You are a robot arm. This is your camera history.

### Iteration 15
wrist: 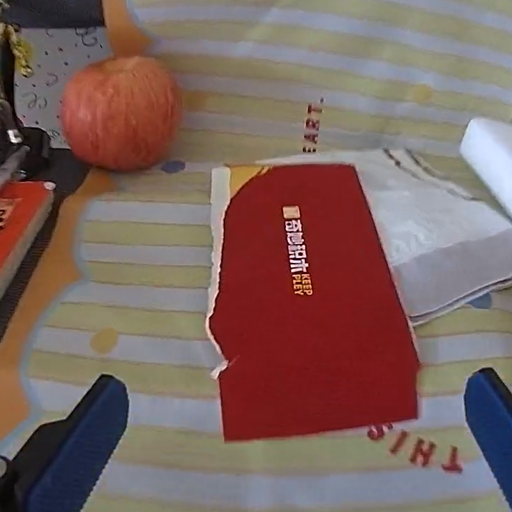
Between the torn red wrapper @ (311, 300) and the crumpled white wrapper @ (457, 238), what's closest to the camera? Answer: The torn red wrapper.

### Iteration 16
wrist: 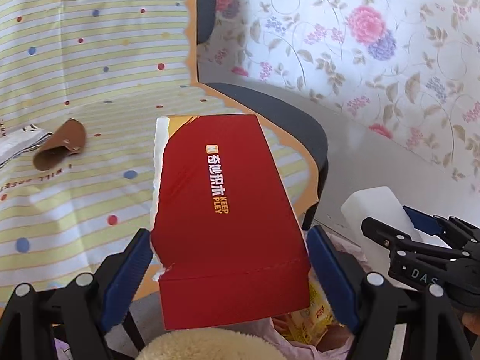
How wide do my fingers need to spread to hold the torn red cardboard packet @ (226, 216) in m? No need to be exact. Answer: Close to 0.08 m.
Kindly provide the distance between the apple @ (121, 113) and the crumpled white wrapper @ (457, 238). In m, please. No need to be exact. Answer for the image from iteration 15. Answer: Straight line: 0.19 m.
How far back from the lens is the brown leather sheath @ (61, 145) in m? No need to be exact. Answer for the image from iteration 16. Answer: 0.22 m, roughly.
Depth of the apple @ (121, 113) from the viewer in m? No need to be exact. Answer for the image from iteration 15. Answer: 0.21 m from the camera.
